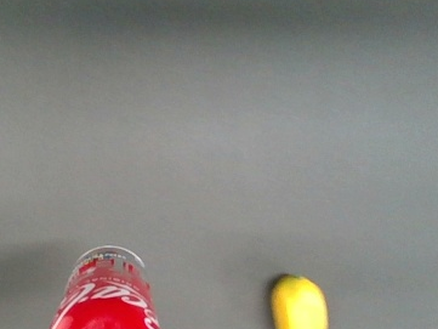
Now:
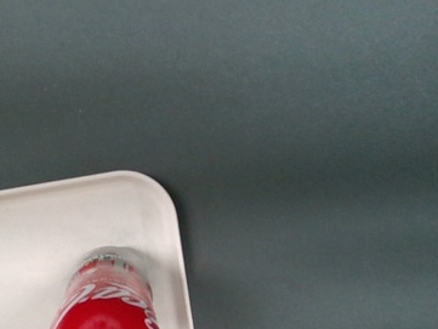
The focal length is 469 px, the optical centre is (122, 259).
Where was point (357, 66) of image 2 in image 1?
out of view
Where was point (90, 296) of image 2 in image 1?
moved
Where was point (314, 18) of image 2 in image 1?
out of view
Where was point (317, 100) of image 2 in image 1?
out of view
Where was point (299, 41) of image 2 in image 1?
out of view
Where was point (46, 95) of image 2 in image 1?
out of view
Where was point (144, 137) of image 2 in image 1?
out of view
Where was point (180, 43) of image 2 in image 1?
out of view
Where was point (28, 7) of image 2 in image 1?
out of view
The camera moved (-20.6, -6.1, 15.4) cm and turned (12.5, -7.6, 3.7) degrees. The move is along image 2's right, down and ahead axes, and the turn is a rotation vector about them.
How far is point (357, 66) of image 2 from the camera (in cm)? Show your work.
In image 1: out of view, so can't triangulate
Depth by eye ≈ 29.4 cm
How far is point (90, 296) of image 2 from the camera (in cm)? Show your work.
In image 1: it moved, so can't triangulate
Depth by eye ≈ 20.0 cm
